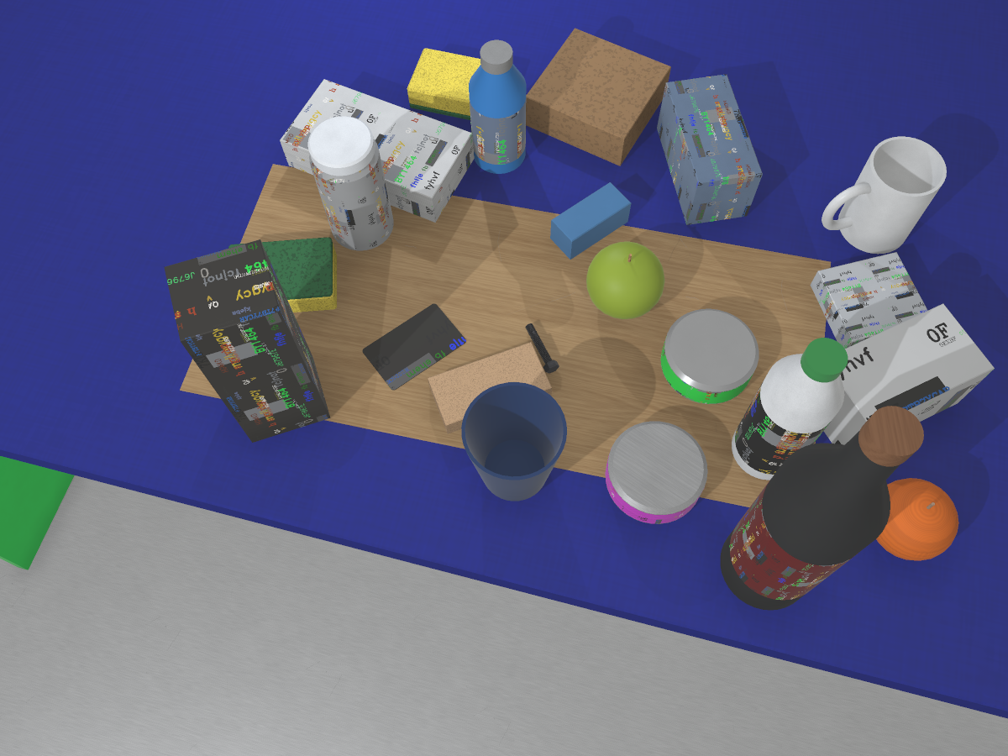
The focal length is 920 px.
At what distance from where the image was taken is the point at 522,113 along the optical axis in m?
0.903

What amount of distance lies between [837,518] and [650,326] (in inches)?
13.43

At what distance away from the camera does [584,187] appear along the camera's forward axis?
0.954 m

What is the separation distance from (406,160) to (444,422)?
0.918 ft

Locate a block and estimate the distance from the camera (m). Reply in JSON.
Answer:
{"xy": [590, 220], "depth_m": 0.896}

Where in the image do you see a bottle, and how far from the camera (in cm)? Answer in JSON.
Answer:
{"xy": [498, 110], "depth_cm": 87.7}

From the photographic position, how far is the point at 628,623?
1.587 m

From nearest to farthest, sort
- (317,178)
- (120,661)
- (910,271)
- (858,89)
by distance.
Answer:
(317,178) → (910,271) → (858,89) → (120,661)

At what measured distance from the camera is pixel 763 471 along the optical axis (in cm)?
79.8

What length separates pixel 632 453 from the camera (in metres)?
0.790

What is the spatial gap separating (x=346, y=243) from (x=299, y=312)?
83 mm

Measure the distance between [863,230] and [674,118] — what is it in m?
0.215

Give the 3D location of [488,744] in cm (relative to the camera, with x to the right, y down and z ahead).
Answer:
(-2.5, 60.0, 150.7)

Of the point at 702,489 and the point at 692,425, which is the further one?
the point at 692,425

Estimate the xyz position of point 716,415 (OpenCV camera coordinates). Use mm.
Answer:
(195, 34, 842)

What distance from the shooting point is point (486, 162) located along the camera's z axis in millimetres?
952

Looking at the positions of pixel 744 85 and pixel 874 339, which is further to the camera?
pixel 744 85

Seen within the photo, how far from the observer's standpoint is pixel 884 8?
41.61 inches

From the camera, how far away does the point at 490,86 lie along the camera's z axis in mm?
863
